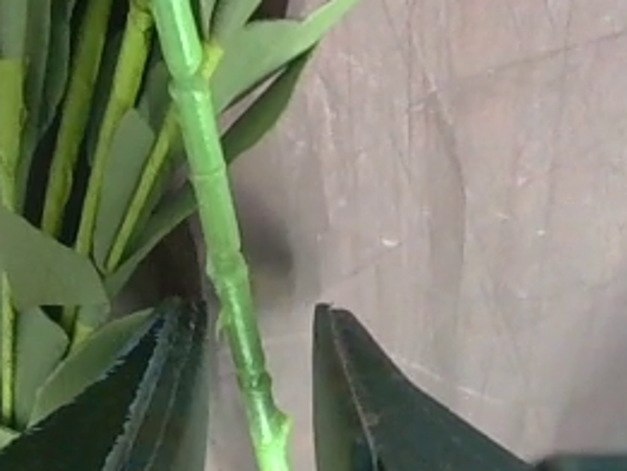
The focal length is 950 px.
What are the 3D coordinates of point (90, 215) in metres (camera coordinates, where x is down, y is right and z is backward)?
(-0.003, -0.029, -0.123)

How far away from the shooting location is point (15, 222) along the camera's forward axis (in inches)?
4.43

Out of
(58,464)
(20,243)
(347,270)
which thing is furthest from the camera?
(347,270)

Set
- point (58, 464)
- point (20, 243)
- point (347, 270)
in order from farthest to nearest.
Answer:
point (347, 270) → point (20, 243) → point (58, 464)

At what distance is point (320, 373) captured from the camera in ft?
0.431

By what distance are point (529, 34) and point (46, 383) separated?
93mm

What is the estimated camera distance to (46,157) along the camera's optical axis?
0.123 meters

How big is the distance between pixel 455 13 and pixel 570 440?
0.109 m

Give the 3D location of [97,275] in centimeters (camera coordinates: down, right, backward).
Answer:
(0.5, -2.8, -12.2)

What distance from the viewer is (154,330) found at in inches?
5.03

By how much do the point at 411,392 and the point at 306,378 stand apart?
68 millimetres

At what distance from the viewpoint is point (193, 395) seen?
126 mm

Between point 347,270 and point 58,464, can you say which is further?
point 347,270

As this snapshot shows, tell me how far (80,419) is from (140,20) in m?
0.048

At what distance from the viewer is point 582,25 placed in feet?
0.517

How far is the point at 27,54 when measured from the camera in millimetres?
108

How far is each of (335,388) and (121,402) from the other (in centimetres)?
2.6

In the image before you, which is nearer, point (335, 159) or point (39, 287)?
point (39, 287)

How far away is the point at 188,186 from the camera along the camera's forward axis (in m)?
0.126

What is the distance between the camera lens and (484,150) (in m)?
0.163

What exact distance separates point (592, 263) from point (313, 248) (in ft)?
0.201

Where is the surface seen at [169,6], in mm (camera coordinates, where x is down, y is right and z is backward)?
(-26, -16, -105)

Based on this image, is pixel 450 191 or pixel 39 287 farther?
pixel 450 191
